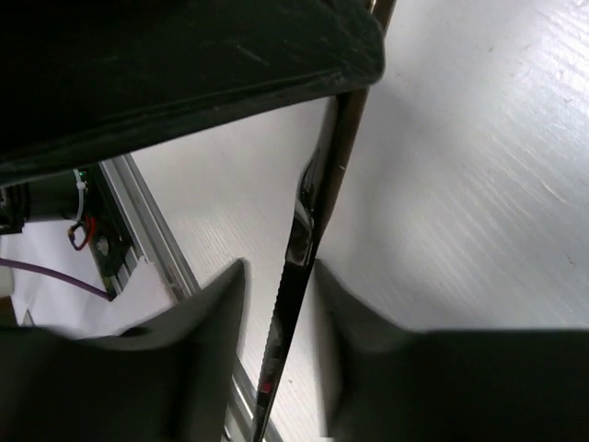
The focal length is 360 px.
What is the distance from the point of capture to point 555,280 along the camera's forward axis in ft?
0.41

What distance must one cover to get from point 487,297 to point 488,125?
0.07 metres

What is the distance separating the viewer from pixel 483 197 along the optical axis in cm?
13.8

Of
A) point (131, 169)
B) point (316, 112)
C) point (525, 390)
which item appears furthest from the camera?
point (131, 169)

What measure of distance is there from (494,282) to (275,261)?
120 millimetres

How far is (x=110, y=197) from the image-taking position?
362mm

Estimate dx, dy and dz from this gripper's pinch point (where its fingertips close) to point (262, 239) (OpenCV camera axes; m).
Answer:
(-0.014, -0.008, 0.076)

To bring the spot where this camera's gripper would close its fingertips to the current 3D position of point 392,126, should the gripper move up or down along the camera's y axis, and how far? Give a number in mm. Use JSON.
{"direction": "up", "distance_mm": 61}

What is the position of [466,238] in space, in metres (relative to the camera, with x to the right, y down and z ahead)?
(0.069, 0.005, 0.144)

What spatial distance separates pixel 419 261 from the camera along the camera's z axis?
158mm

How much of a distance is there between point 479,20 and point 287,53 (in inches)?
4.05

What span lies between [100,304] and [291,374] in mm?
302

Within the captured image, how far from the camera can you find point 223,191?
0.812ft

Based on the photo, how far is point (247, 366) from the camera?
9.76 inches

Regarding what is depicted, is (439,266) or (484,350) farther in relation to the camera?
(439,266)

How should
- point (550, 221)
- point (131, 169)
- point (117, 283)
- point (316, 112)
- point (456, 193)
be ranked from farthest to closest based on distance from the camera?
point (117, 283), point (131, 169), point (316, 112), point (456, 193), point (550, 221)

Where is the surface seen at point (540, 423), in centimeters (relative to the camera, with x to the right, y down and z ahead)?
(2.0, 1.6, 2.9)

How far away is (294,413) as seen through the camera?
0.724 ft

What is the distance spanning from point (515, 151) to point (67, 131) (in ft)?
0.45

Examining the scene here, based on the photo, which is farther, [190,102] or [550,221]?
[550,221]

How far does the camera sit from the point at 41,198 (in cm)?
35.2

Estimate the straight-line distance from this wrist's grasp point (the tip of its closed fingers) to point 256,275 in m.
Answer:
0.09

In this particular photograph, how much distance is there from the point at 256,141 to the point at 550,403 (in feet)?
0.68

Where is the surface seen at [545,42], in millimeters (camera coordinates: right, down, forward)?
(85, -62, 121)

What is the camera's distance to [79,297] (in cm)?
47.2

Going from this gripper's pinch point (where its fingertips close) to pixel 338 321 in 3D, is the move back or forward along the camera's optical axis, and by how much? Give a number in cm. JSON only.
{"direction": "back", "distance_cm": 6.7}

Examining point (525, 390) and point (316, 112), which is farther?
point (316, 112)
